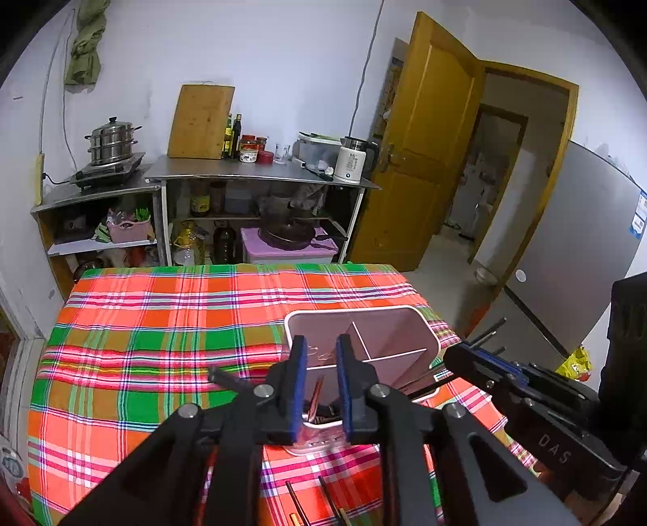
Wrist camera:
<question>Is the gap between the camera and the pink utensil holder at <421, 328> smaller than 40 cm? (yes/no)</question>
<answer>yes</answer>
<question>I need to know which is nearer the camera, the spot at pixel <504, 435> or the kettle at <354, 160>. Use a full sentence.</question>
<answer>Between the spot at pixel <504, 435> and the kettle at <354, 160>, the one closer to the camera is the spot at pixel <504, 435>.</answer>
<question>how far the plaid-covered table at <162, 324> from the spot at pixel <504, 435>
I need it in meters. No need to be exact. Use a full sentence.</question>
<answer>The real-world distance between the plaid-covered table at <162, 324> and the spot at pixel <504, 435> is approximately 0.57 m.</answer>
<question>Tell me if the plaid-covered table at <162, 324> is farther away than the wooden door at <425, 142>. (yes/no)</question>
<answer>no</answer>
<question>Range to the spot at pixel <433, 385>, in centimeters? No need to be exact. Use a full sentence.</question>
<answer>In camera coordinates, the spot at pixel <433, 385> has a depth of 17 cm.</answer>
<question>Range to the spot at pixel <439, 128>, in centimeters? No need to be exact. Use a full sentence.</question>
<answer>Measured from the camera, the spot at pixel <439, 128> is 130 cm away.</answer>
